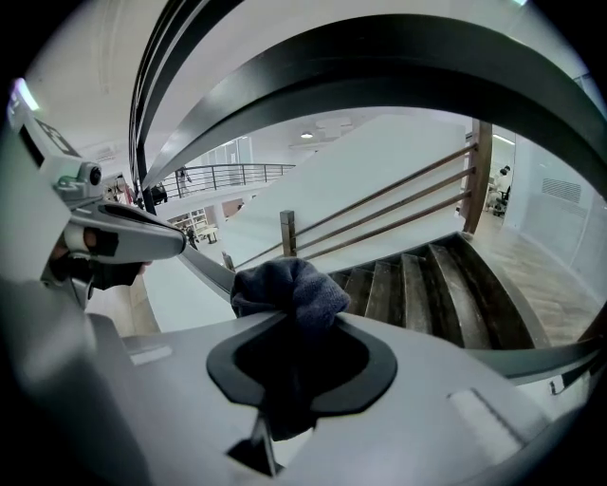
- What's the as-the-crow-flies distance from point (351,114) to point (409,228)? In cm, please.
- roughly 588.6 cm
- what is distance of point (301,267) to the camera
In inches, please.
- It's roughly 4.3 in from the lens.
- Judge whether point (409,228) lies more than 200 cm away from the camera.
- No.
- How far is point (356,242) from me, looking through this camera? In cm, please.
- The depth is 154.0 cm.
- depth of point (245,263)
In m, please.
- I'd say 2.942 m.
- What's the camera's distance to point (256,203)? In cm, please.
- I'd estimate 216.2 cm.
